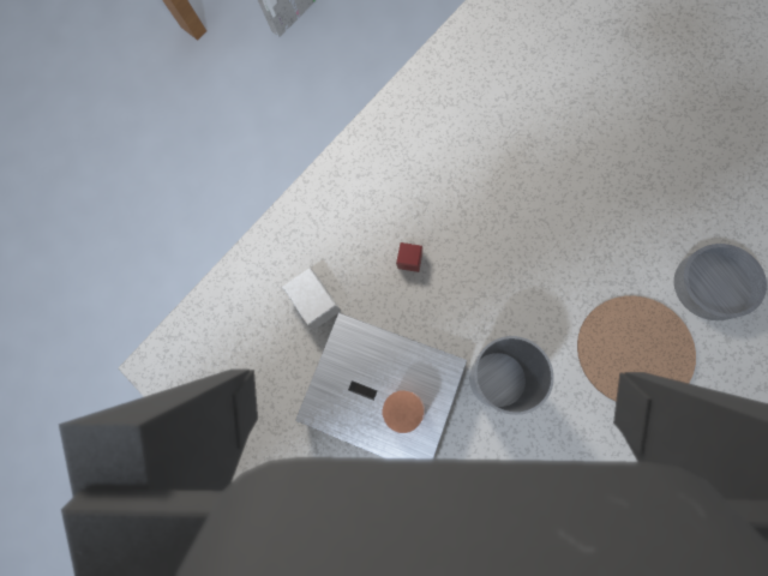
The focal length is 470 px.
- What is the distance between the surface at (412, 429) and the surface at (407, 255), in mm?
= 157
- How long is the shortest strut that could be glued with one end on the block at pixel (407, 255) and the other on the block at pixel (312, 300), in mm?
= 66
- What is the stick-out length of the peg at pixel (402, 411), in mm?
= 43
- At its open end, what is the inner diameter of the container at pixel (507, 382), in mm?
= 50
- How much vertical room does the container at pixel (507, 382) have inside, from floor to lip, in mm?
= 82
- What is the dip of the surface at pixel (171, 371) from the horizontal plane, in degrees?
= 0
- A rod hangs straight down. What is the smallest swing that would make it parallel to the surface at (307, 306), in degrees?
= 90
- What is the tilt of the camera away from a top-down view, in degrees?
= 15
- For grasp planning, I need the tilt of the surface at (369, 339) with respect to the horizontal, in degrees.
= 0
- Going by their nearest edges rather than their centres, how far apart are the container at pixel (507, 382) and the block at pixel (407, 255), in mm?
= 94
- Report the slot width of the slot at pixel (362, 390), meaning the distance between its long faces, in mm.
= 9
